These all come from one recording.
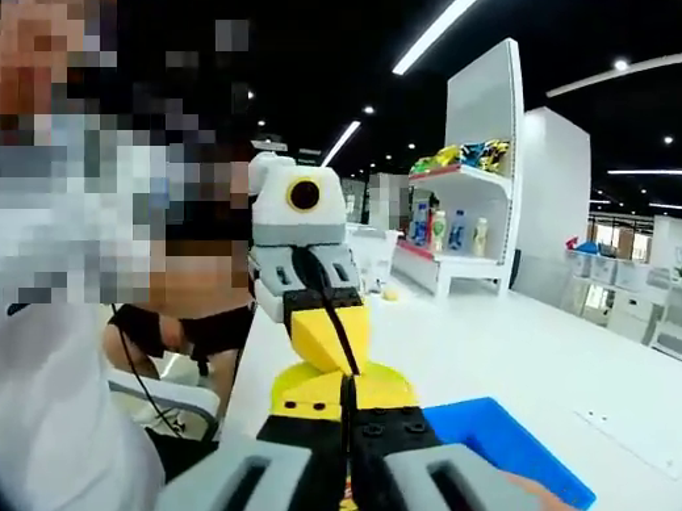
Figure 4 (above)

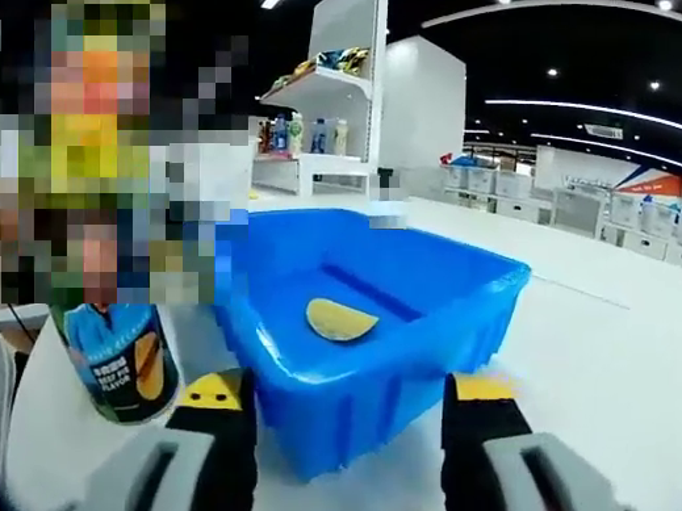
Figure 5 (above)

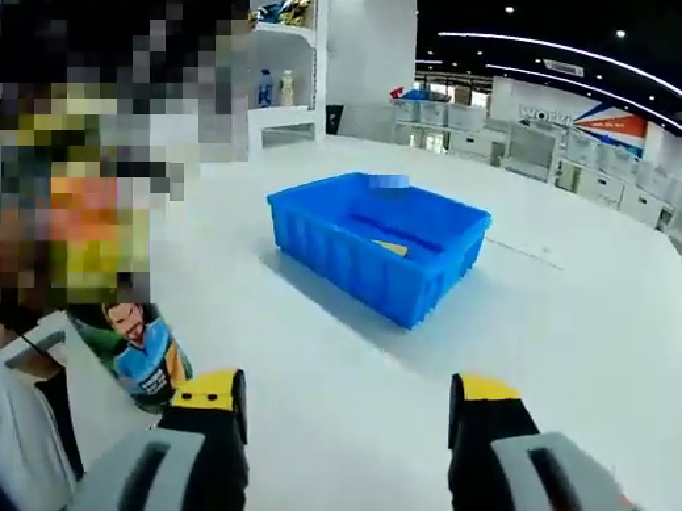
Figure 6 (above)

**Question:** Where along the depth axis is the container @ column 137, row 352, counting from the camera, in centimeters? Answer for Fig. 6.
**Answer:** 13.0

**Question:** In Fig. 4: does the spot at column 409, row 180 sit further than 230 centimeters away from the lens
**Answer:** No

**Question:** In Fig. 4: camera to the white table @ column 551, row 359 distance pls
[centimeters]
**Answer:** 51.5

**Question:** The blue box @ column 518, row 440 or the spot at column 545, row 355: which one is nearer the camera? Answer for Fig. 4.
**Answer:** blue box @ column 518, row 440

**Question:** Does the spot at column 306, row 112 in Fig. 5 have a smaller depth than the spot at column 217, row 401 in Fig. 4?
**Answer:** No

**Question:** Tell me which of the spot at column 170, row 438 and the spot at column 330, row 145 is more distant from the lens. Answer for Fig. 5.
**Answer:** spot at column 330, row 145

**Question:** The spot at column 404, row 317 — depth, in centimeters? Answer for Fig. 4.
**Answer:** 81.6

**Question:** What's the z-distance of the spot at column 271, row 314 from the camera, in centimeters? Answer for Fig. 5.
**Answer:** 22.5

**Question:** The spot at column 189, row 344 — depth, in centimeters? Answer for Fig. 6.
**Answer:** 22.5

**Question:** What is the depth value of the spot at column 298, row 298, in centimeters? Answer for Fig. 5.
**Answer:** 25.5

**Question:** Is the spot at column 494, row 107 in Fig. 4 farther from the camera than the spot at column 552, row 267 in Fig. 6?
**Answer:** Yes

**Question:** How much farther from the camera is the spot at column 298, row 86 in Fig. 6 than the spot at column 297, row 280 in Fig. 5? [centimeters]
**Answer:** 81.0

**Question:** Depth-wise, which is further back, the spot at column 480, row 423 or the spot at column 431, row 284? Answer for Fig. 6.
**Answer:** spot at column 431, row 284

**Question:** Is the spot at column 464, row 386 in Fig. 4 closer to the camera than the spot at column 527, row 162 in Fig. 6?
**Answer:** Yes

